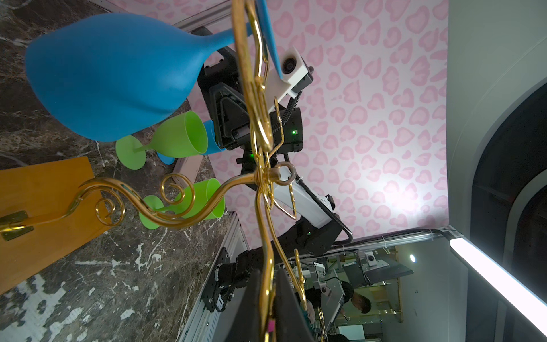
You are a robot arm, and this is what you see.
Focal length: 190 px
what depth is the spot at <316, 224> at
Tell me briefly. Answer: The range from the camera to the spot at <316, 224> is 17.7 inches.
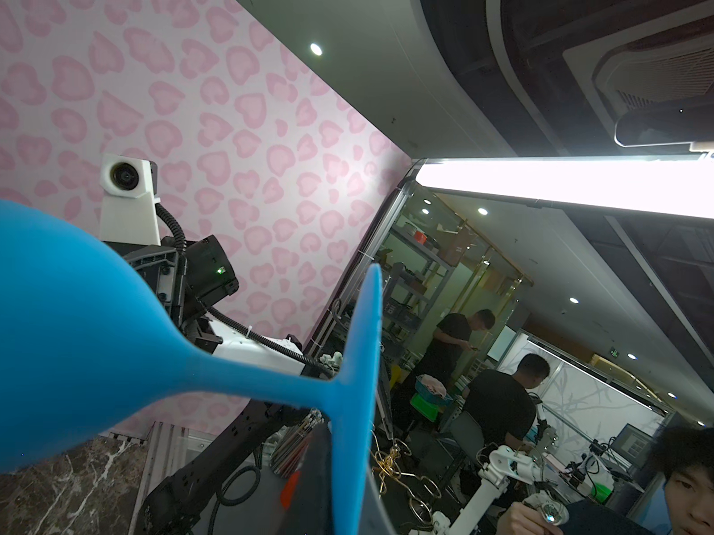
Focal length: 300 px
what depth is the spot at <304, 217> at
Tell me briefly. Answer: The range from the camera to the spot at <304, 217> is 31.1 inches.
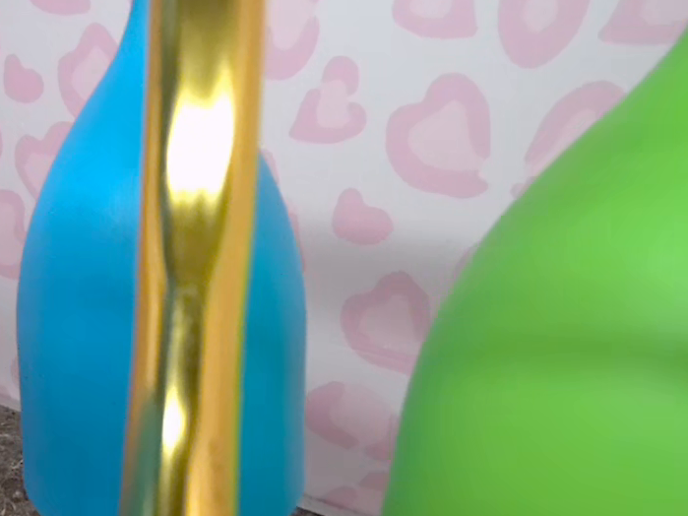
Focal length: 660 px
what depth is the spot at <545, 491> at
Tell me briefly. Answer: The range from the camera to the spot at <545, 491> is 4.4 inches.
